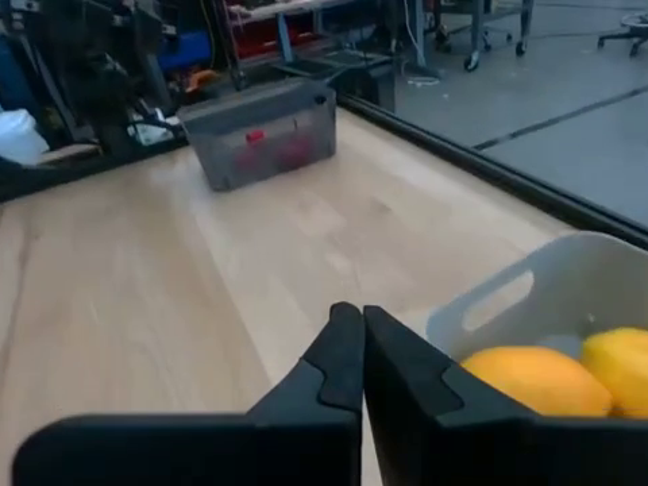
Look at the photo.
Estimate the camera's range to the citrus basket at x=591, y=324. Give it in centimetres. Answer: About 27.8cm.
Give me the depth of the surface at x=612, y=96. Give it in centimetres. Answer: The camera is 269.2cm from the surface at x=612, y=96.
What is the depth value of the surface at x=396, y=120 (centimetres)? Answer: Looks like 61.3cm.
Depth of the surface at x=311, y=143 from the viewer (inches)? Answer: About 22.4in.
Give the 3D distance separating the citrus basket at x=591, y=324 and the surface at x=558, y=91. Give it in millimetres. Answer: Estimated: 3151mm.
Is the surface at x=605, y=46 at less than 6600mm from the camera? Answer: yep
